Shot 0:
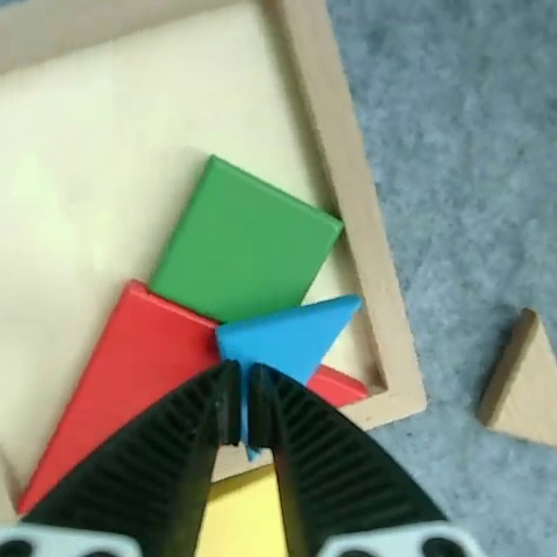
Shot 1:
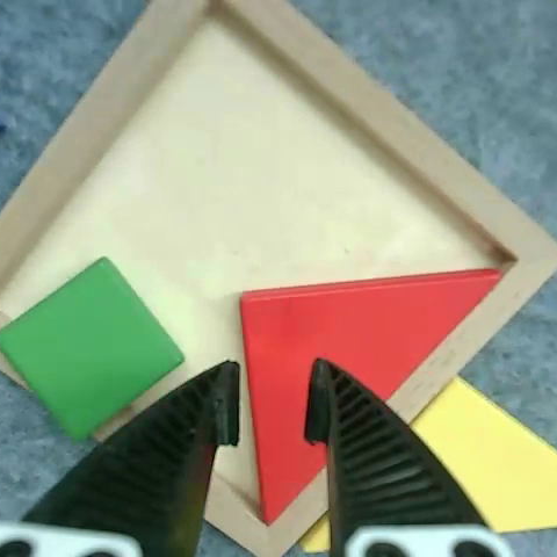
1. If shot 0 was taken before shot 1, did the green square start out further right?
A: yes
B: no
A
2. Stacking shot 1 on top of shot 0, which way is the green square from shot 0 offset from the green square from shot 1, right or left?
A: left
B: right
B
